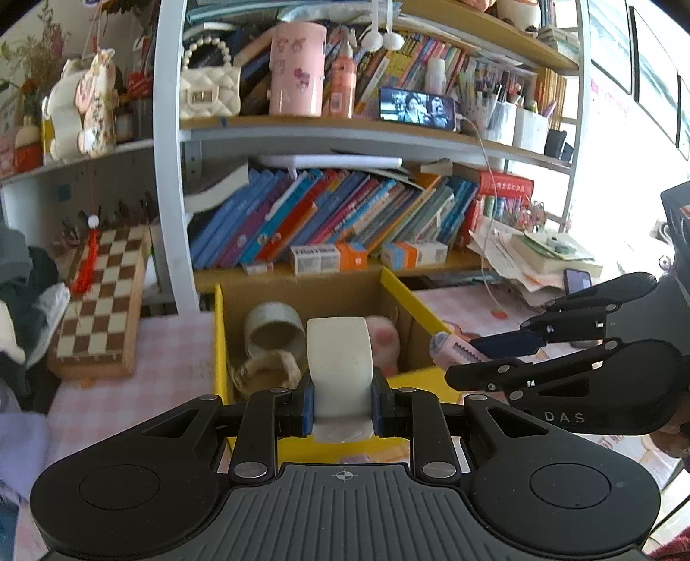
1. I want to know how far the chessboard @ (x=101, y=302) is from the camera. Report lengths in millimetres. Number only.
383
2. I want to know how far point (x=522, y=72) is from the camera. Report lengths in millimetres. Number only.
552
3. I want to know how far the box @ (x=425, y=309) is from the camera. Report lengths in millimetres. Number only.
368
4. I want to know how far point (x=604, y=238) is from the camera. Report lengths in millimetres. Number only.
977
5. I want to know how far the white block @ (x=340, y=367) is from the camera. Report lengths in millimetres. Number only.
128
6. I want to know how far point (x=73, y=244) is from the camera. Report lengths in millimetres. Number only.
525
